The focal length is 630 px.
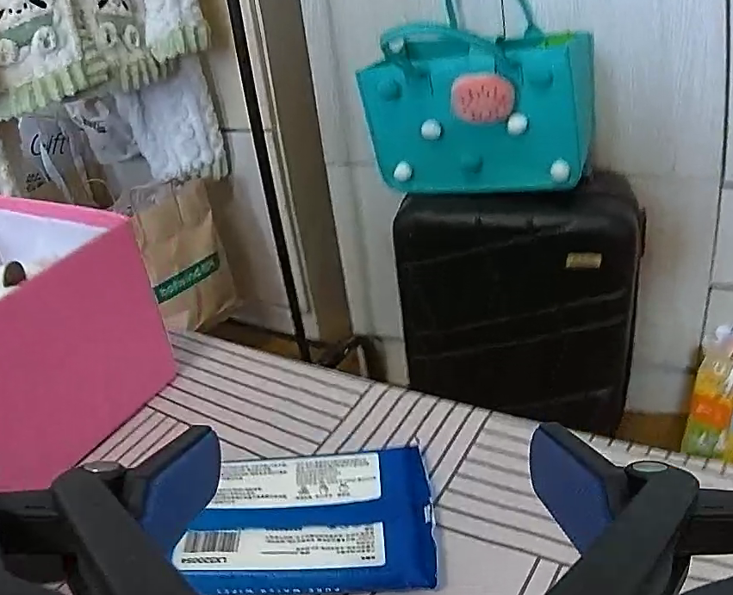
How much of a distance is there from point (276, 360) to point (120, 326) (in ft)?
0.335

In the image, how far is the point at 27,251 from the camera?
42.7 centimetres

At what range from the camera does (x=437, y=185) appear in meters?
0.921

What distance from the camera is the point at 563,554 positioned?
249 mm

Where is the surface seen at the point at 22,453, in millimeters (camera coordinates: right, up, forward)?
(-180, -82, 296)

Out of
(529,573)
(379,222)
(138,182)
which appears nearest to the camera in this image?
(529,573)

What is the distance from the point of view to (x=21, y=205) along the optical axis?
15.99 inches

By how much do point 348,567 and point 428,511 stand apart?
0.149 feet

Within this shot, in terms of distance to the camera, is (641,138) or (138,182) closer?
(641,138)

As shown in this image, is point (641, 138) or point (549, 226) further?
point (641, 138)

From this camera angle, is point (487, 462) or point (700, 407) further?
point (700, 407)

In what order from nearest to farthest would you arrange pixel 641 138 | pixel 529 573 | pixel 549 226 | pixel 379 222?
pixel 529 573 → pixel 549 226 → pixel 641 138 → pixel 379 222

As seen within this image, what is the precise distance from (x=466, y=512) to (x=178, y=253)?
1.110 metres

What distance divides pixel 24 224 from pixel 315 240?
39.47 inches

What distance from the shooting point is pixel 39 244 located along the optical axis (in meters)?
0.412

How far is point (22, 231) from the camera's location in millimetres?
420

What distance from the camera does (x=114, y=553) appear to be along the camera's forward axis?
6.7 cm

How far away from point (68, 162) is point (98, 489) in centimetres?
171.8

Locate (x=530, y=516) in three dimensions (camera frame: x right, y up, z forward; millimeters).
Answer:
(73, -98, 270)

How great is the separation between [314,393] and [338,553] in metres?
0.127

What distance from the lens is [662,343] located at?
1.101 m

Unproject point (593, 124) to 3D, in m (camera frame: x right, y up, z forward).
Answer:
(0.344, 0.263, 0.911)

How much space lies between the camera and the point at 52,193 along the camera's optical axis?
59.99 inches
